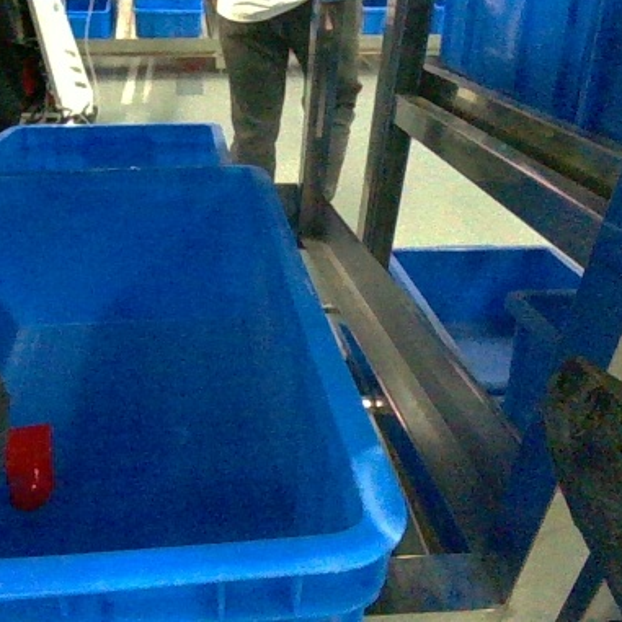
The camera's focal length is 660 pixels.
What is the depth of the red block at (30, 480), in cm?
43.7
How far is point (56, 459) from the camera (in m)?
0.50
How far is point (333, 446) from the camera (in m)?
0.30
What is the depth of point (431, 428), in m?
0.58
